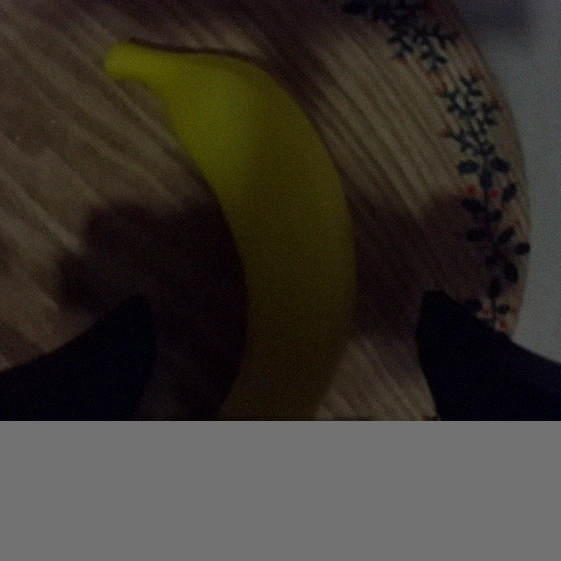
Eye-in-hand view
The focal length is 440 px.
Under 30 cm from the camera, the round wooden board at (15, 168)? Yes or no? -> Yes
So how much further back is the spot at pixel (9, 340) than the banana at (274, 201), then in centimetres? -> 3.6 cm
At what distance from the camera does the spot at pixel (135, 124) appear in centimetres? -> 12.8 cm
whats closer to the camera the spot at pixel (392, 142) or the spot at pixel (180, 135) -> The spot at pixel (180, 135)
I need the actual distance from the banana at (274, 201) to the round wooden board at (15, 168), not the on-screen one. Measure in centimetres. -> 9.2 cm
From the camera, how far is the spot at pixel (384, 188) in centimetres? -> 13.4 cm
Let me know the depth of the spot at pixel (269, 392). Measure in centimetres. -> 11.9 cm
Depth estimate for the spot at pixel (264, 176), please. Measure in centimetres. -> 10.6 cm
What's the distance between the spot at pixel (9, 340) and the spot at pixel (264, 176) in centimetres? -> 12.5 cm
